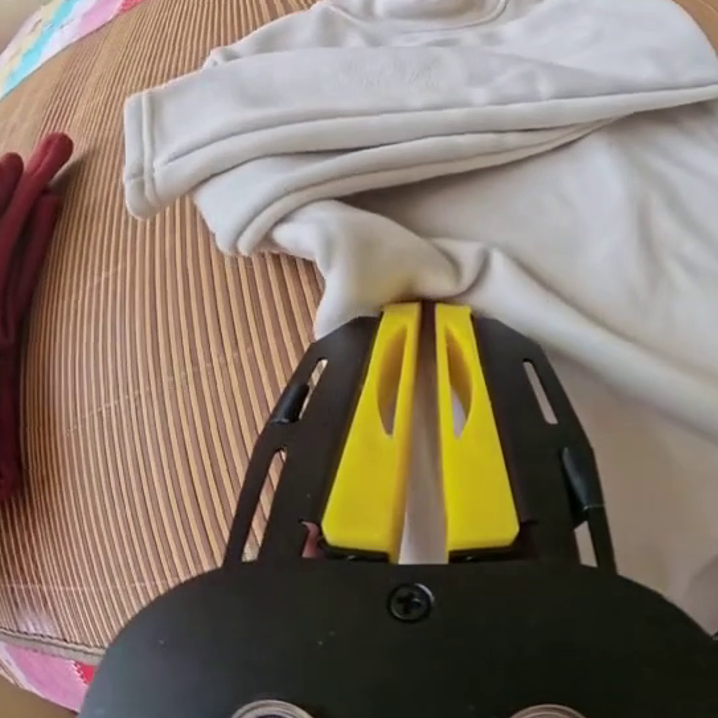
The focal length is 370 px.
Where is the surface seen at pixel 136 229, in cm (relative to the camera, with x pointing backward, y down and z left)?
(-22.0, -8.0, 15.2)

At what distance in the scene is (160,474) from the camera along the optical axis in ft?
0.57

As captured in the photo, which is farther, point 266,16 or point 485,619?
point 266,16

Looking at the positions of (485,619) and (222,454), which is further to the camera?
(222,454)

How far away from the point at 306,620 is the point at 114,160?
342 millimetres

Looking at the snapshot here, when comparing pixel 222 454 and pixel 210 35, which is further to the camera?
pixel 210 35

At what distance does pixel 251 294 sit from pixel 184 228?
0.242ft

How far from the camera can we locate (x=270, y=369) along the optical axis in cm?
17.5

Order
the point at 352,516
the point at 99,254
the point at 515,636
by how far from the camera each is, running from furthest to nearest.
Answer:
the point at 99,254 > the point at 352,516 > the point at 515,636

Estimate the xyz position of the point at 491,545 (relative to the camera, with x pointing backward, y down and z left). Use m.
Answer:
(-0.062, 0.035, -0.023)

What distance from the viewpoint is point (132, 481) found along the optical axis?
0.17 metres

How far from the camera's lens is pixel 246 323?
0.18 meters

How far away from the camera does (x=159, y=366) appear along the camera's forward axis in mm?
188

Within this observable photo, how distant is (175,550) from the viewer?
0.529 ft

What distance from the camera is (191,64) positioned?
270 mm

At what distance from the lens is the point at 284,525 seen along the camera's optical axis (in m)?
0.07

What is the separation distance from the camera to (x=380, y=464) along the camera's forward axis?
0.08 metres

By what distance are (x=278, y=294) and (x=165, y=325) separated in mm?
68

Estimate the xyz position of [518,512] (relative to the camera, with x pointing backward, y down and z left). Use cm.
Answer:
(-6.5, 3.1, -3.0)

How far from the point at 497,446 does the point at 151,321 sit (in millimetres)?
194

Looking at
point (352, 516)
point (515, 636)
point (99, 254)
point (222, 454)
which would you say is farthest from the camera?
point (99, 254)

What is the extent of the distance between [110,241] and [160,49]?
0.884 ft

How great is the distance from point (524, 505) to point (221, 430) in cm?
14.3
